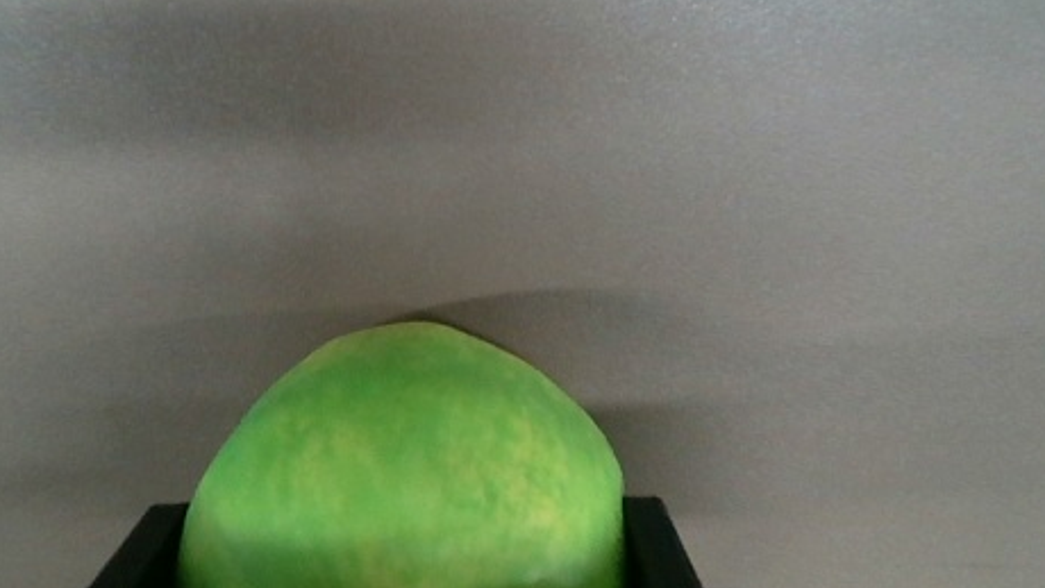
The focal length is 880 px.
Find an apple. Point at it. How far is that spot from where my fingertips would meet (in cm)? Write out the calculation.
Where the fingertips would meet: at (406, 530), depth ≈ 16.4 cm
Apple: at (400, 559), depth ≈ 12.1 cm
Forward = object depth - fingertip depth = 12.1 - 16.4 = -4.3 cm
Right of the fingertips ≈ 0.2 cm
Down from the fingertips ≈ -1.1 cm
Distance = √(forward² + right² + down²) = √((-4.3)² + 0.2² + (-1.1)²) = 4.4 cm
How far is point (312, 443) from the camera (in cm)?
13.2
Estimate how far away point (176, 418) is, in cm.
18.1
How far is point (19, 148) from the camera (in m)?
0.167
